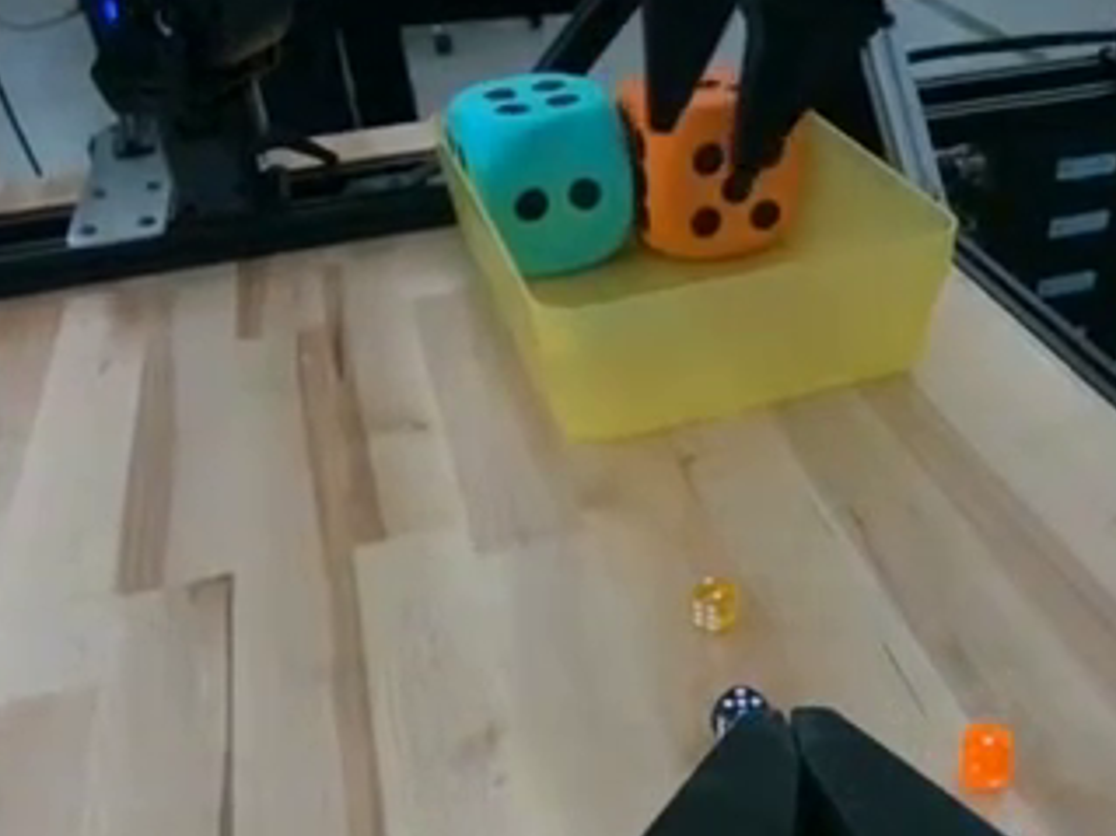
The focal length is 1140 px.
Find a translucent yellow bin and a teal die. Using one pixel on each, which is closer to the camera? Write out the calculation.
Translucent yellow bin: at (666, 344), depth ≈ 45.2 cm
Teal die: at (533, 124), depth ≈ 54.4 cm
Compare the depths: 45.2 < 54.4
Closer: translucent yellow bin
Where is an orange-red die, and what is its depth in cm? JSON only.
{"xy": [697, 225], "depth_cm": 58.3}
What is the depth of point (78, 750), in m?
0.36
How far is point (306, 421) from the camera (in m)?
0.50
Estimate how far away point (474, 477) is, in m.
0.46
